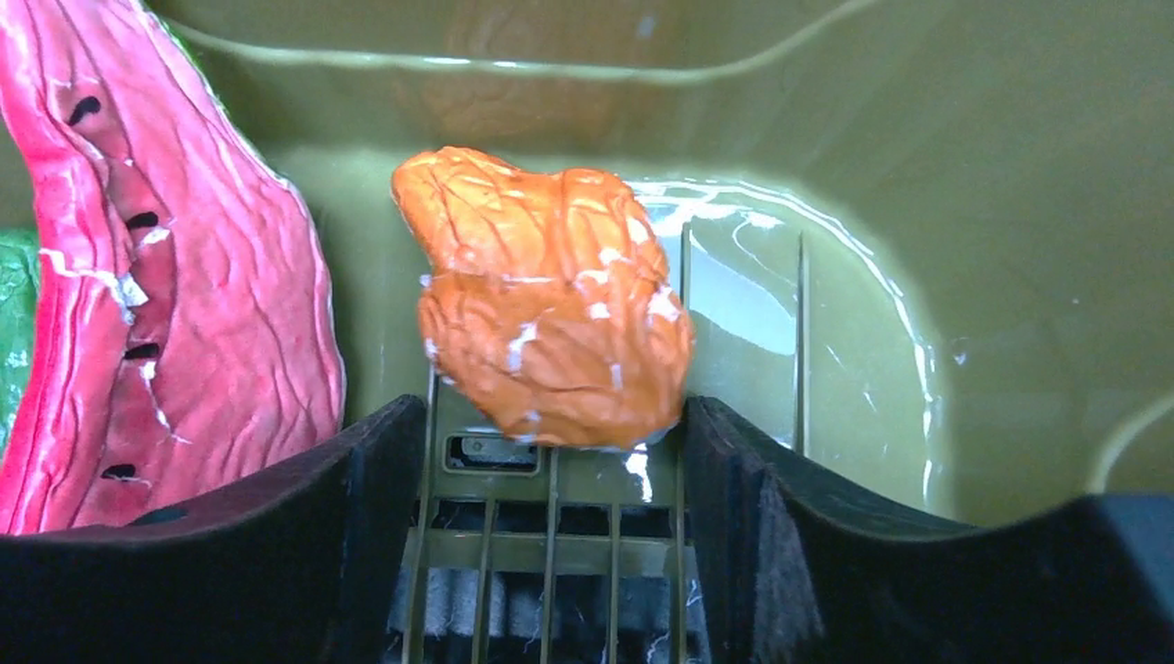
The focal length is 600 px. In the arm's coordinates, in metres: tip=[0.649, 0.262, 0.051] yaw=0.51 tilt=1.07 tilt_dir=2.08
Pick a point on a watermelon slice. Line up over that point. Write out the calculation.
Watermelon slice: pixel (188, 381)
Where the gripper would land: (554, 407)
Offset right in the picture ≈ -0.061 m
Offset up in the picture ≈ 0.001 m
Picture right, in the arm's axes = (cos(yaw), sin(yaw)) = (cos(0.51), sin(0.51)) = (0.873, 0.488)
Picture up, in the arm's axes = (-sin(yaw), cos(yaw)) = (-0.488, 0.873)
Move = offset right * picture right + offset up * picture up = -0.061 * (0.873, 0.488) + 0.001 * (-0.488, 0.873) = (-0.054, -0.029) m
New position = tip + move = (0.649, 0.262) + (-0.054, -0.029) = (0.595, 0.233) m
Distance to move = sqrt((-0.054)^2 + (-0.029)^2) = 0.061 m
Lined up already (within 0.02 m)? 0.061 >= 0.02, so no
